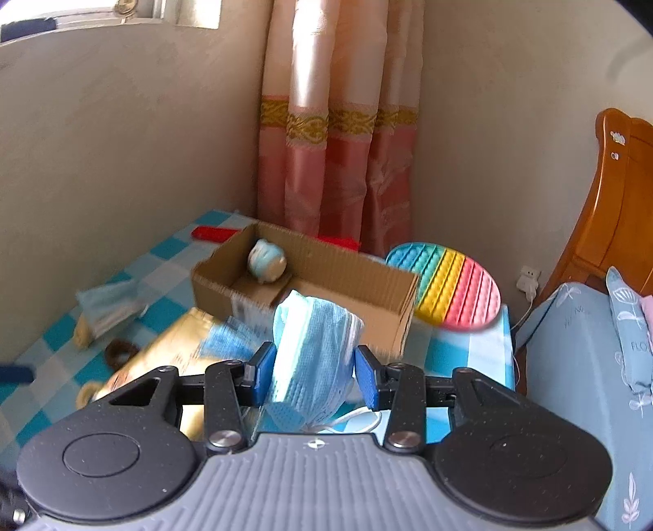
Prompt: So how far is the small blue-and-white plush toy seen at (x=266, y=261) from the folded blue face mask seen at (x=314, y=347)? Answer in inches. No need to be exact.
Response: 10 in

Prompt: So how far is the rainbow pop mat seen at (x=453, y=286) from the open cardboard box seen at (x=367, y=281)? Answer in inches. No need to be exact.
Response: 6 in

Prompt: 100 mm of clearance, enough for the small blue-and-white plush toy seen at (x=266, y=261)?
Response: yes

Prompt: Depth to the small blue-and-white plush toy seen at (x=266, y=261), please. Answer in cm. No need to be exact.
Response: 37 cm

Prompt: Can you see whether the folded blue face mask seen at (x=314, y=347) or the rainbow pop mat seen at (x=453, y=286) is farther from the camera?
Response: the rainbow pop mat

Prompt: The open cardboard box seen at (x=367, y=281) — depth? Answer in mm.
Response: 370 mm

